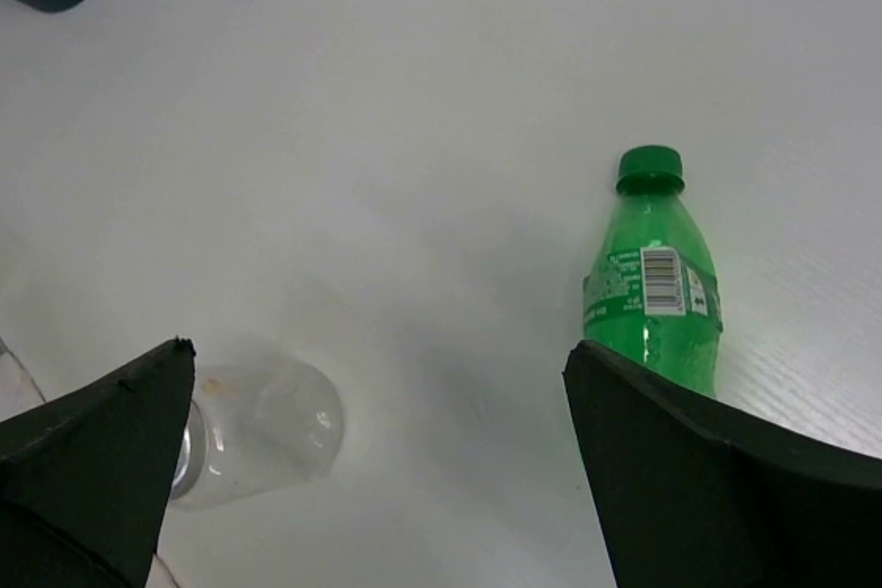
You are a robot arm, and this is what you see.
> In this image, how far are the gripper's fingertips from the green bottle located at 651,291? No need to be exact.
165 mm.
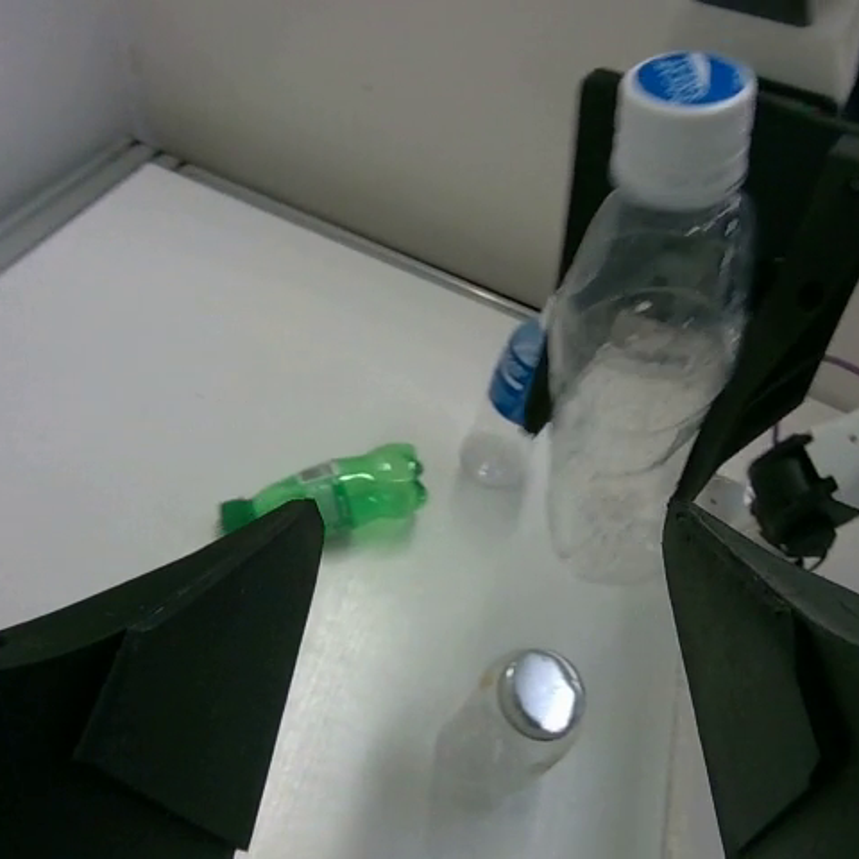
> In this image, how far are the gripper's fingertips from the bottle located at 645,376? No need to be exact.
69 mm.
